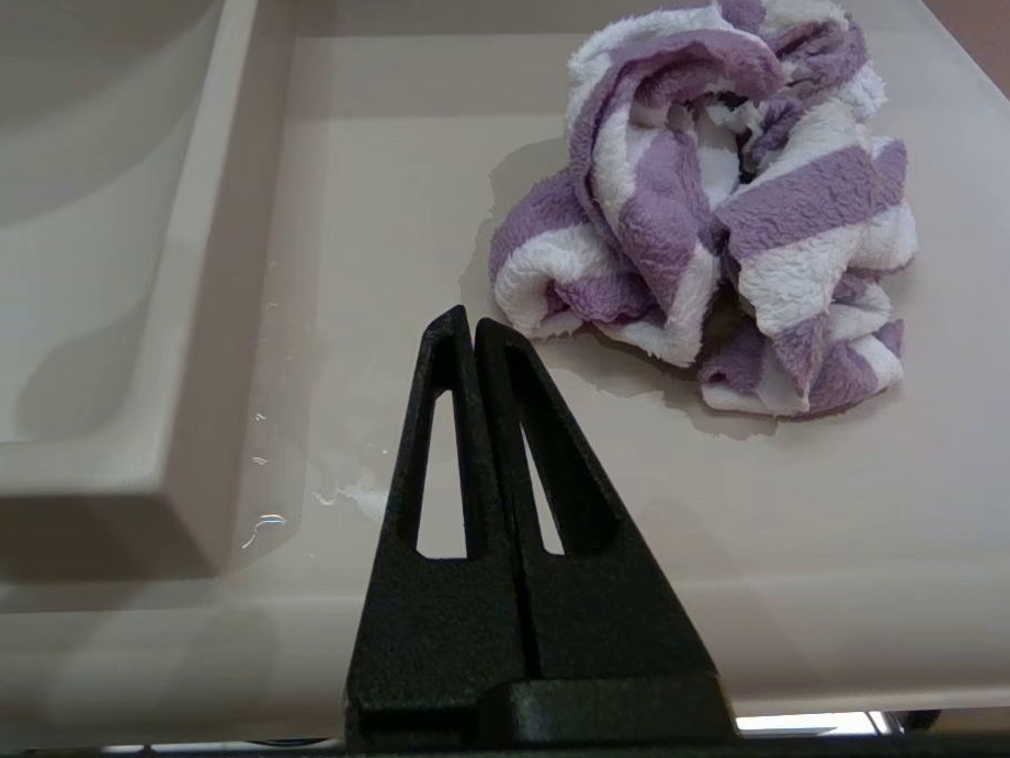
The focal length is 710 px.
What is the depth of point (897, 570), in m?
0.210
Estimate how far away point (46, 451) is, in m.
0.178
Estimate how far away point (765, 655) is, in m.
0.199
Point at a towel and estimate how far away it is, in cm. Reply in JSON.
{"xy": [711, 219], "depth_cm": 23.0}
